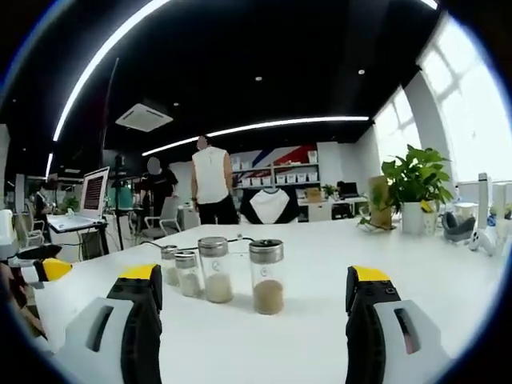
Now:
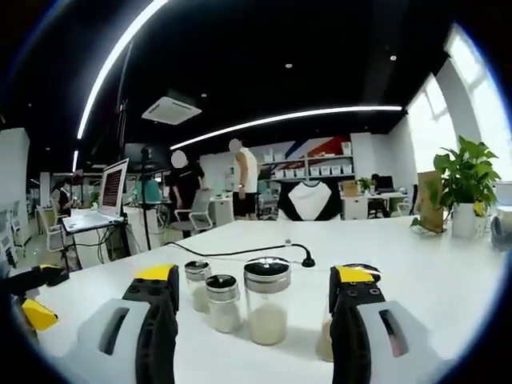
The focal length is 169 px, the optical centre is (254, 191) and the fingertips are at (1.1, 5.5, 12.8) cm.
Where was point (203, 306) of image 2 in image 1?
[176, 281]
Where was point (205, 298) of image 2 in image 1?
[177, 273]
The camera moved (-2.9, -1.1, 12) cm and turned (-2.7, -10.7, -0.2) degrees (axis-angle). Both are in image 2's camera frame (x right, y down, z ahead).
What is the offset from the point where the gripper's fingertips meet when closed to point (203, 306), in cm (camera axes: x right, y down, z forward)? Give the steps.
In image 1: (176, 281)
Lens distortion: too large to triangulate
Depth by eye ≈ 23.2 cm
Right of the camera ≈ -8.7 cm
Down from the camera ≈ 19.6 cm
Offset = (right, down, depth) − fingertips = (-8.7, 19.6, 23.2) − (1.1, 5.5, 12.8) = (-9.8, 14.1, 10.4) cm
Is that point where the fingertips would close? no
